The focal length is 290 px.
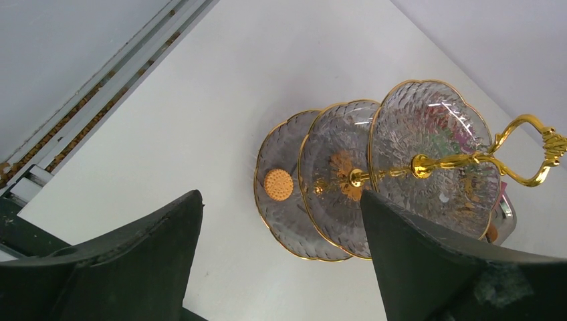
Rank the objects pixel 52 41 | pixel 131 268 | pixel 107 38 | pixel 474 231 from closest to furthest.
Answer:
pixel 131 268
pixel 474 231
pixel 52 41
pixel 107 38

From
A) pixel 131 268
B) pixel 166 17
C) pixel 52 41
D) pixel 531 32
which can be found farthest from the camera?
pixel 531 32

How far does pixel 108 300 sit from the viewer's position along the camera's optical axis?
69mm

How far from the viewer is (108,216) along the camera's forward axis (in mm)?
368

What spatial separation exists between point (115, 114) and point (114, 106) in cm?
1.3

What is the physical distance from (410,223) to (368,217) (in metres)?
0.041

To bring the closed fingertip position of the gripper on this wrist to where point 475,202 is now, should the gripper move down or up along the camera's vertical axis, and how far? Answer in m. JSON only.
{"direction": "down", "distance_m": 0.021}

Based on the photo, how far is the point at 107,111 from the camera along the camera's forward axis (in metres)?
0.405

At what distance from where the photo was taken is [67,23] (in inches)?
13.14

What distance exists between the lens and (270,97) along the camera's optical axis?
1.573 ft

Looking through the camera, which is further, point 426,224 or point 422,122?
point 422,122

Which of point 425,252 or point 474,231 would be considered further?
point 474,231

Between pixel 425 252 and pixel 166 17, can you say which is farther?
pixel 166 17

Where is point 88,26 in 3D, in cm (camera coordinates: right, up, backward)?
(-25.3, 17.4, -36.6)

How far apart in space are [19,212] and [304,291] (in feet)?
1.269

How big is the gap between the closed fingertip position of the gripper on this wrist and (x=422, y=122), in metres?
0.182

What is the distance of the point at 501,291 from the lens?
5.5cm

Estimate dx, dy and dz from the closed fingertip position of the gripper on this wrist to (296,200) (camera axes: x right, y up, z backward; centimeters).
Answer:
(2.0, -4.5, -30.7)

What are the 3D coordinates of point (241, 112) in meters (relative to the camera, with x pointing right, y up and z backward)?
(-0.069, 0.079, -0.457)

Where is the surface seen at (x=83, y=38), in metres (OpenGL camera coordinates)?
(-0.262, 0.160, -0.371)

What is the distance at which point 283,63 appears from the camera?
50.0 cm

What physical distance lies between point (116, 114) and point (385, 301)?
1.330ft

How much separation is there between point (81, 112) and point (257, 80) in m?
0.265

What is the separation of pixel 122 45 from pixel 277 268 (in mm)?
424

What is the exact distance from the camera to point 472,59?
641 millimetres

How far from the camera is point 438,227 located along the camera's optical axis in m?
0.094

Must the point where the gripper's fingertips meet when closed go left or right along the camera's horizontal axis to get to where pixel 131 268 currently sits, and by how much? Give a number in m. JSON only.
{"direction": "left", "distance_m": 0.041}
